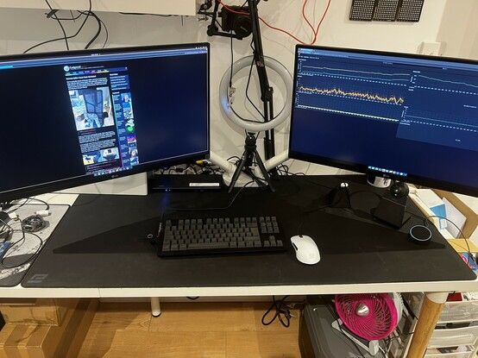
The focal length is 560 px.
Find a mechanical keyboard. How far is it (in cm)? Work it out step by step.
Location: (220, 235)
Edges: (159, 237), (281, 235)
Span in pixels = √((281 - 159)² + (237 - 235)²) = 122 px
Real span ≈ 35.8 cm
Depth = focal length × real span / span in pixels = 560 × 35.8 / 122 = 164.3 cm
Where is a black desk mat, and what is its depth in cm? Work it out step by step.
Location: (336, 235)
Edges: (47, 245), (447, 245)
Span in pixels = 447 - 47 = 400 px
Real span ≈ 115.6 cm
Depth = focal length × real span / span in pixels = 560 × 115.6 / 400 = 161.8 cm
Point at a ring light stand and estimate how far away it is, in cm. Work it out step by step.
Location: (250, 125)
Edges: (252, 175), (254, 58)
Span in pixels = √((254 - 252)² + (175 - 58)²) = 117 px
Real span ≈ 39.2 cm
Depth = focal length × real span / span in pixels = 560 × 39.2 / 117 = 187.6 cm
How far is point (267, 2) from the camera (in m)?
1.83
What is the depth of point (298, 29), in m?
1.88
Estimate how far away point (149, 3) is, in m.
1.58
